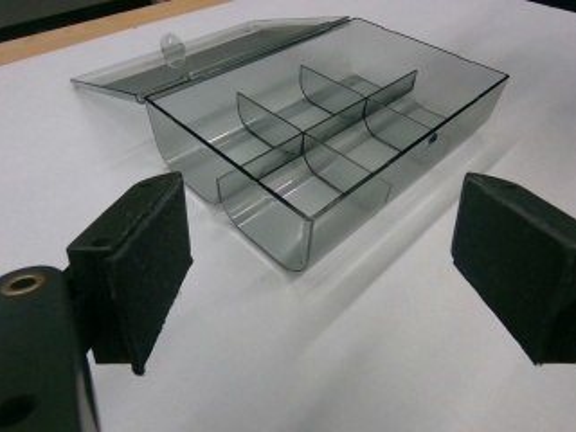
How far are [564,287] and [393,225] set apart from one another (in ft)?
0.454

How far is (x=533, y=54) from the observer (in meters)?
0.371

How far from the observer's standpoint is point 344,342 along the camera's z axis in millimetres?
163

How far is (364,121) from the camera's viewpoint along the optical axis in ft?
0.859

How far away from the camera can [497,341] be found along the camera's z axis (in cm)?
16.5

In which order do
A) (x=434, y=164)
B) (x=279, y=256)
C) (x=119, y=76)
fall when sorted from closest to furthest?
(x=279, y=256) → (x=434, y=164) → (x=119, y=76)

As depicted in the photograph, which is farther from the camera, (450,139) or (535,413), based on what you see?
(450,139)

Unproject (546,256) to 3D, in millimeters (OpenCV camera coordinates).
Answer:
(51, 8, 76)

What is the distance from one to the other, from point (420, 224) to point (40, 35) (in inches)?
16.99

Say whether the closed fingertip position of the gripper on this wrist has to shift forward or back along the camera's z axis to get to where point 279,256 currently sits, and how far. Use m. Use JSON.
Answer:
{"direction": "forward", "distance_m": 0.079}

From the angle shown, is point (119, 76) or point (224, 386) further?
point (119, 76)

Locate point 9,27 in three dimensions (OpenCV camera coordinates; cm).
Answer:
(-99.3, -67.3, 140.1)

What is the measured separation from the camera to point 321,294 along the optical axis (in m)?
0.180

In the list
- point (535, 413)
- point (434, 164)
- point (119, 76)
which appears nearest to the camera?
point (535, 413)

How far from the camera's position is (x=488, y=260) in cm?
9.4

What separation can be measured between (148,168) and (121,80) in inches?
4.50

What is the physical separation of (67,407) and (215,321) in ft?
0.409

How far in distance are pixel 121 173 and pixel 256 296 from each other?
119 millimetres

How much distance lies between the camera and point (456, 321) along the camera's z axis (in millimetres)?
171

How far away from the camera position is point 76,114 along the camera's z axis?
0.277 metres

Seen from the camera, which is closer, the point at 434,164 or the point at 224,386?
the point at 224,386

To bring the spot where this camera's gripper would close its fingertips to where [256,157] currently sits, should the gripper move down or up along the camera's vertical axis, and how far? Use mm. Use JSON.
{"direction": "up", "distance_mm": 30}

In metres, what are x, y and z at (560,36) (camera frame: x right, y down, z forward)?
(0.289, -0.190, 0.407)

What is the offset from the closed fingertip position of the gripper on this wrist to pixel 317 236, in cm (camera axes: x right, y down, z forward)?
(0.6, 1.3, 5.7)

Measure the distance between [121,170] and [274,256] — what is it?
0.375 feet

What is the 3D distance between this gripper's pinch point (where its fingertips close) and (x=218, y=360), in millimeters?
87

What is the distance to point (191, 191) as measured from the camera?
22.6cm
